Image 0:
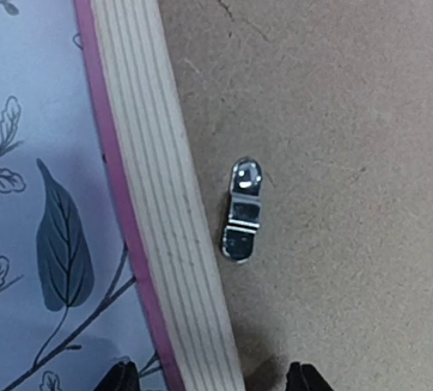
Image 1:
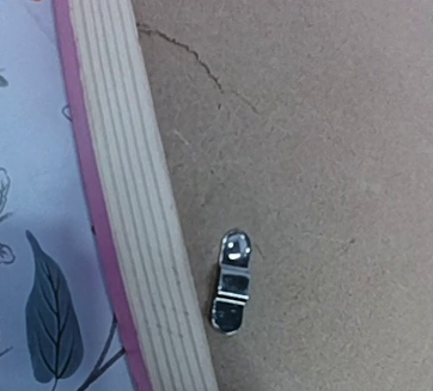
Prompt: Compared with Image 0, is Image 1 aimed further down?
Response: No.

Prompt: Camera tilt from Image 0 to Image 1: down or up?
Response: Up.

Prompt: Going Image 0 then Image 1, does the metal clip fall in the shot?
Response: Yes.

